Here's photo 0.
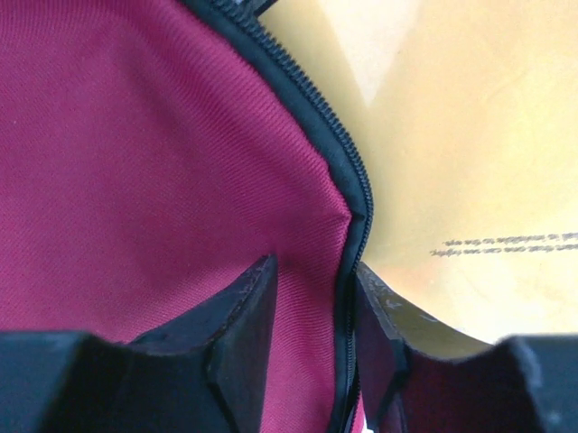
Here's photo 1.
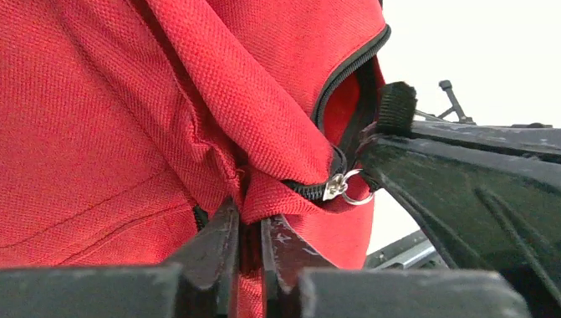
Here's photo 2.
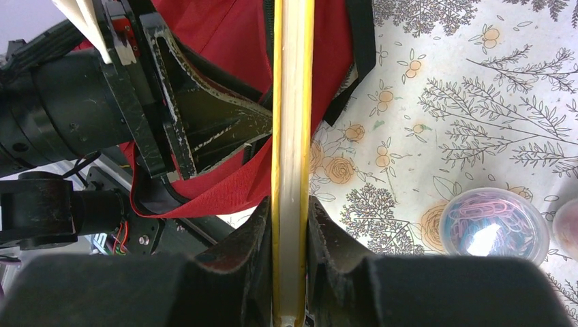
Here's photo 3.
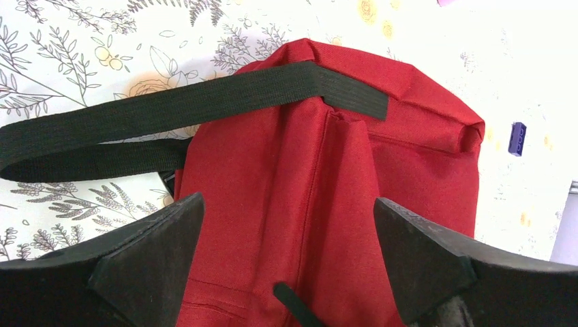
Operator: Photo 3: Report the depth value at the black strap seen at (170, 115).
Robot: about 7.3 inches
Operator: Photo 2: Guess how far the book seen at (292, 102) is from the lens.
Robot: about 4.0 inches
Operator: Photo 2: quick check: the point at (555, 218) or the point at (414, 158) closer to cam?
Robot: the point at (555, 218)
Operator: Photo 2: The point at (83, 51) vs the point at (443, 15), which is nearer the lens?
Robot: the point at (83, 51)
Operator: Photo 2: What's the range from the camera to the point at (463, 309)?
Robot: about 1.2 inches
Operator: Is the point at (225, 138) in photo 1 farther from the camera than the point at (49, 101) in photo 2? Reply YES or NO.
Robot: NO
